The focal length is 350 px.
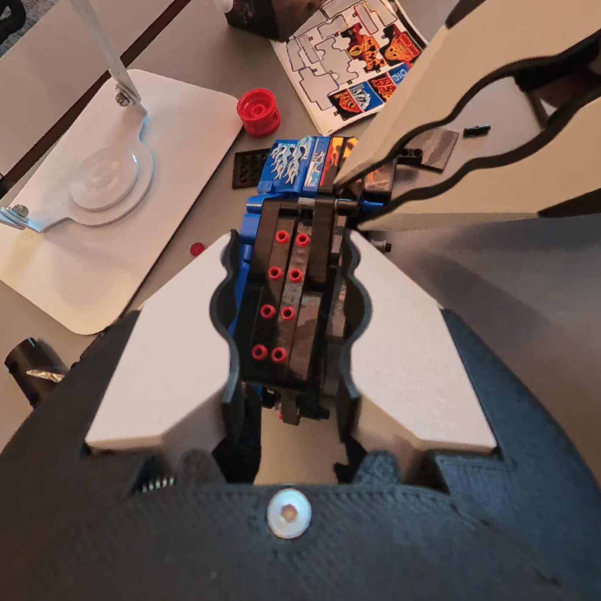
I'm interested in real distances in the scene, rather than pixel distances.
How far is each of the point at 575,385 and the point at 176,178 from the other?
0.295 metres

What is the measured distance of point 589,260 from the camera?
202 millimetres

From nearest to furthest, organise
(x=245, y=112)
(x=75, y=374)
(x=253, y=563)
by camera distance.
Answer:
(x=253, y=563) → (x=75, y=374) → (x=245, y=112)

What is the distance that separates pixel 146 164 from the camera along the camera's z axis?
0.912ft

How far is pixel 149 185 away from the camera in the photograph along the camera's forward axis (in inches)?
10.91

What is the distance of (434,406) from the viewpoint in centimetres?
7.1

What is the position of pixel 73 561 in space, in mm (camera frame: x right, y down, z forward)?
(-29, 33, 47)

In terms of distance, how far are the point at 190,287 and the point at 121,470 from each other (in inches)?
2.03

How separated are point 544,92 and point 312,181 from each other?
0.345ft

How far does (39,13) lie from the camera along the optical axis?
163.8cm

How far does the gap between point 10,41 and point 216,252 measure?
219.6cm

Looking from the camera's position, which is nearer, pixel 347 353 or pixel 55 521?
pixel 55 521

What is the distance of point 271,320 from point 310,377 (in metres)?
0.026

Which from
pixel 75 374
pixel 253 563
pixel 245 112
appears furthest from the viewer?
pixel 245 112

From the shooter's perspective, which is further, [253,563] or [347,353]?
[347,353]

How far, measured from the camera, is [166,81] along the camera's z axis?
0.305 m

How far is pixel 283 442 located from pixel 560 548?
17.1cm

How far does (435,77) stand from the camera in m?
0.108

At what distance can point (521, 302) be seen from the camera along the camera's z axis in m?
0.204

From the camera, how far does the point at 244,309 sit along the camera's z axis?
140mm

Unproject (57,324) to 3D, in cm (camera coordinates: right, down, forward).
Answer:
(-18.6, 1.8, 26.4)

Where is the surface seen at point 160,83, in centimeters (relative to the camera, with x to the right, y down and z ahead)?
(-13.2, -20.4, 30.7)
